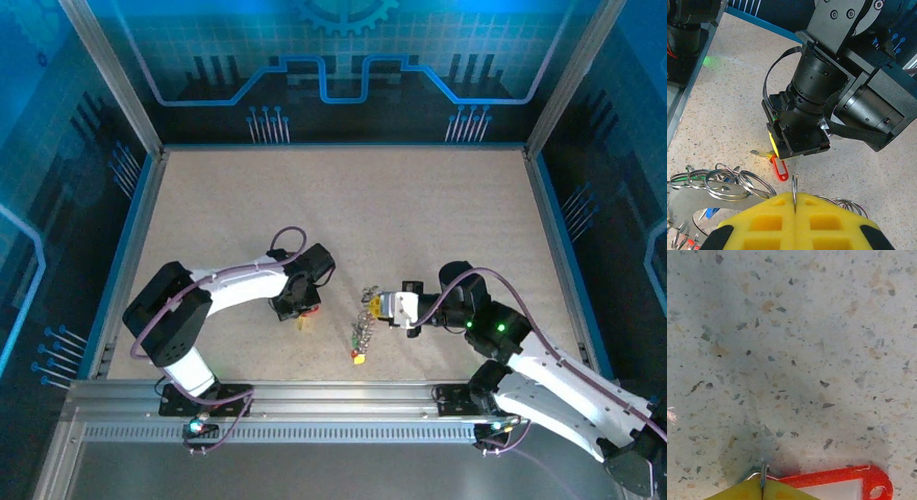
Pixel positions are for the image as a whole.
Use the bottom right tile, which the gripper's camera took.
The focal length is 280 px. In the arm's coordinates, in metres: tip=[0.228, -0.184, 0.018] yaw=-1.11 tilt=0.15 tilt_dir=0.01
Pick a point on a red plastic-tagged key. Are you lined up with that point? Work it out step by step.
Red plastic-tagged key: pixel (839, 483)
Going straight down, the gripper lands at: (760, 479)
Gap right in the picture ≈ 0.028 m
Gap up in the picture ≈ -0.002 m
Picture right, in the arm's axes = (cos(yaw), sin(yaw)) = (cos(-1.11), sin(-1.11)) = (0.445, -0.896)
Picture up, in the arm's axes = (-sin(yaw), cos(yaw)) = (0.896, 0.445)
Move = gap right × picture right + gap up × picture up = 0.028 × (0.445, -0.896) + (-0.002) × (0.896, 0.445) = (0.011, -0.026) m
New position = tip + move = (0.228, -0.184) + (0.011, -0.026) = (0.239, -0.210) m
Length of the move = √(0.011² + (-0.026)²) = 0.028 m
Lined up (within 0.02 m)? 0.028 ≥ 0.02, so no
